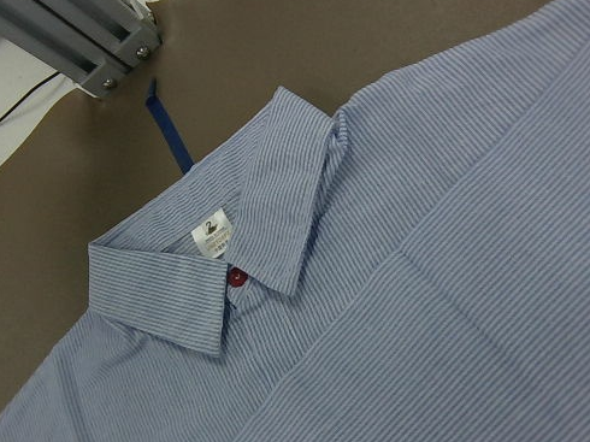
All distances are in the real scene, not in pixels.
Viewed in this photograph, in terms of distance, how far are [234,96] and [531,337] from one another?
22.3cm

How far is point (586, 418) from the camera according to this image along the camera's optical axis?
0.23 metres

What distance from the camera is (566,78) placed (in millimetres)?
271

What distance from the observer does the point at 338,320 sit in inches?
11.28

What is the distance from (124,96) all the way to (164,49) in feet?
0.14

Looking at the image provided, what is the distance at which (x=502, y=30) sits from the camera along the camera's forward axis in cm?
29.2

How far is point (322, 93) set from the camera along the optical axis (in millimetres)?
330

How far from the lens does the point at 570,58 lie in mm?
273

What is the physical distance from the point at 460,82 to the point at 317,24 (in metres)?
0.10

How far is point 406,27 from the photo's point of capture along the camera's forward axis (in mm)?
317

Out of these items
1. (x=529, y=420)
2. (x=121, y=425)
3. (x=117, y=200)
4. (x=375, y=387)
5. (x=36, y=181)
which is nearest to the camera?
(x=529, y=420)

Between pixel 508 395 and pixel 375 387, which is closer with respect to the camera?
pixel 508 395

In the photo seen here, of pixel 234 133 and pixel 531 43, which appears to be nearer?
pixel 531 43

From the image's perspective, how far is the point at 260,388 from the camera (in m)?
0.30

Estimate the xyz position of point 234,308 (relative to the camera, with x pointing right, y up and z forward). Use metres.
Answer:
(-0.035, -0.050, 0.317)

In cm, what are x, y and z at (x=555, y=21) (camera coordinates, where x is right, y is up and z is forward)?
(12.9, 9.9, 28.1)

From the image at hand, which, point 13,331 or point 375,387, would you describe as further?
point 13,331

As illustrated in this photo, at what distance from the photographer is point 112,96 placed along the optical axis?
398 millimetres

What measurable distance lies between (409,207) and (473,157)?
0.130 ft

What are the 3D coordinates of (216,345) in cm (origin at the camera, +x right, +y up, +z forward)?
(-4.4, -6.9, 30.6)

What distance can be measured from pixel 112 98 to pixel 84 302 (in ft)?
0.48

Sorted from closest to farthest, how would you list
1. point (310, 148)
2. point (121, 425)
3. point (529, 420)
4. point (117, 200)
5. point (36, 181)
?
point (529, 420) < point (310, 148) < point (121, 425) < point (117, 200) < point (36, 181)

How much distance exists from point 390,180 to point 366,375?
0.333ft
